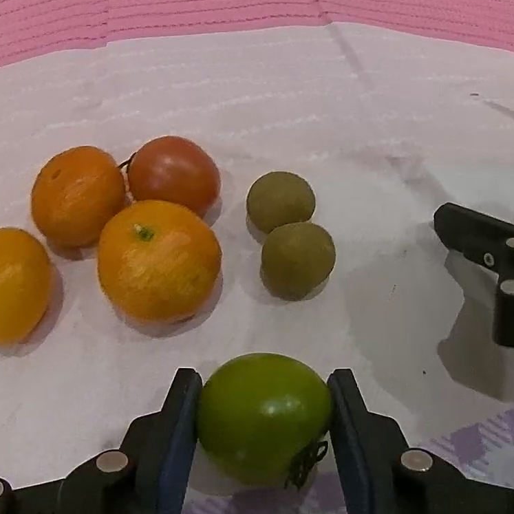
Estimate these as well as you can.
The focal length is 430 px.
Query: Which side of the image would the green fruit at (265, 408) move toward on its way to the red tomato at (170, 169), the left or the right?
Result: Left.
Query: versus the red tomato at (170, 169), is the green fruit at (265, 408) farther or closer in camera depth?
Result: Closer.
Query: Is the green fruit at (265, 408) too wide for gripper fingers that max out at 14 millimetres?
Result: Yes.
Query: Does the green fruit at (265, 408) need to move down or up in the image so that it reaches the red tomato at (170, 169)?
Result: Up.
